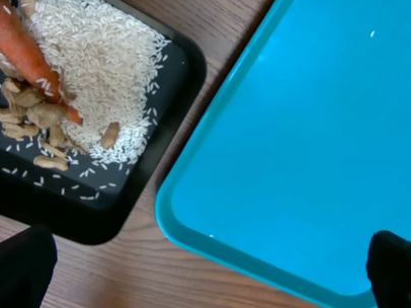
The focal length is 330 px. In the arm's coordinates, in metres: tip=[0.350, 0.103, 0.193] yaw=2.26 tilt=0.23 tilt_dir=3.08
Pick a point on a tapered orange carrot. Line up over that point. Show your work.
Tapered orange carrot: at (3, 34)
Where the gripper would land: (175, 102)
Gap right in the image ≈ -0.118 m
Gap up in the image ≈ 0.053 m
Image right, in the arm's axes = (cos(yaw), sin(yaw)) = (cos(2.26), sin(2.26)) = (-0.636, 0.772)
Image up, in the arm's axes = (-sin(yaw), cos(yaw)) = (-0.772, -0.636)
Move = gap right × image right + gap up × image up = -0.118 × (-0.636, 0.772) + 0.053 × (-0.772, -0.636) = (0.034, -0.125) m
Target = tip + move = (0.350, 0.103) + (0.034, -0.125) = (0.384, -0.022) m
Distance to move = √(0.034² + (-0.125)²) = 0.130 m
Lined up already (within 0.02 m)? 0.130 ≥ 0.02, so no
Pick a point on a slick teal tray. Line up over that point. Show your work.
Slick teal tray: at (374, 95)
Where the gripper would land: (175, 102)
Gap right in the image ≈ 0.184 m
Gap up in the image ≈ 0.002 m
Image right, in the arm's axes = (cos(yaw), sin(yaw)) = (cos(2.26), sin(2.26)) = (-0.636, 0.772)
Image up, in the arm's axes = (-sin(yaw), cos(yaw)) = (-0.772, -0.636)
Move = gap right × image right + gap up × image up = 0.184 × (-0.636, 0.772) + 0.002 × (-0.772, -0.636) = (-0.119, 0.141) m
Target = tip + move = (0.350, 0.103) + (-0.119, 0.141) = (0.231, 0.244) m
Distance to move = √((-0.119)² + 0.141²) = 0.185 m
Lined up already (within 0.02 m)? 0.185 ≥ 0.02, so no
